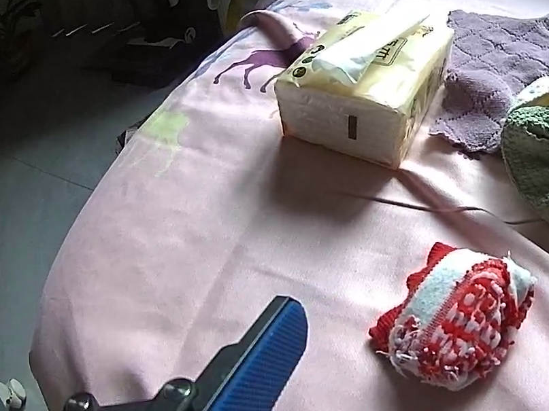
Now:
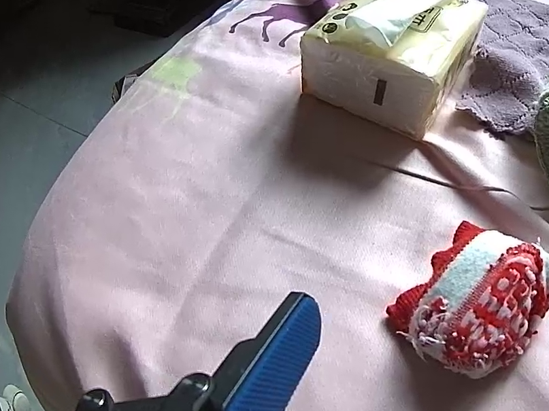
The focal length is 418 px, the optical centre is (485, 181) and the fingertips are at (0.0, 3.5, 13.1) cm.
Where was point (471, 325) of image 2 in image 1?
[440, 340]
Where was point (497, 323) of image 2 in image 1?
[466, 337]
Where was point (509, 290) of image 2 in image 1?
[476, 304]
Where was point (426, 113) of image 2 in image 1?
[398, 143]
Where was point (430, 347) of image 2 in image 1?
[406, 363]
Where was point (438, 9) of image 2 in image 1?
[402, 40]
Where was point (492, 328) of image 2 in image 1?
[461, 341]
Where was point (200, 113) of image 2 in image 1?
[191, 164]
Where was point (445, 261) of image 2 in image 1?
[417, 282]
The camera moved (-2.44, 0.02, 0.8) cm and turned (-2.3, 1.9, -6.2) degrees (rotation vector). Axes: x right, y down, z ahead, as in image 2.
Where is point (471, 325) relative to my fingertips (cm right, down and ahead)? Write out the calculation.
Match in image 1: (440, 340)
Lens distortion: small
Corrected for the turn = (440, 340) rotated by (2.3, -1.9, 6.2) degrees = (411, 315)
Parallax in x = 411 - 471 = -60 px
Pixels from centre = 411 - 485 = -74 px
Depth = (focal length * move right - pixels from centre * move ahead) / parallax = (418 * (-2.44) - (-74) * 0.8) / (-60) = (-1019.92 - (-59.2)) / (-60) = -960.72 / (-60) = 16.0 cm
Right of the camera ~ -0.6 cm
Down from the camera ~ 5.8 cm
From the fingertips = (right, down, depth) - fingertips = (-0.6, 5.8, 16.0) - (0.0, 3.5, 13.1) = (-0.6, 2.3, 2.9) cm
Between the fingers? no
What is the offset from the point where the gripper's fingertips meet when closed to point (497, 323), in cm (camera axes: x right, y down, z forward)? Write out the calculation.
Match in image 1: (466, 337)
Lens distortion: small
Corrected for the turn = (466, 337) rotated by (2.3, -1.9, 6.2) degrees = (437, 315)
Parallax in x = 437 - 497 = -60 px
Pixels from centre = 437 - 485 = -48 px
Depth = (focal length * move right - pixels from centre * move ahead) / parallax = (418 * (-2.44) - (-48) * 0.8) / (-60) = (-1019.92 - (-38.4)) / (-60) = -981.52 / (-60) = 16.4 cm
Right of the camera ~ 0.5 cm
Down from the camera ~ 5.8 cm
From the fingertips = (right, down, depth) - fingertips = (0.5, 5.8, 16.4) - (0.0, 3.5, 13.1) = (0.5, 2.3, 3.3) cm
Between the fingers? no
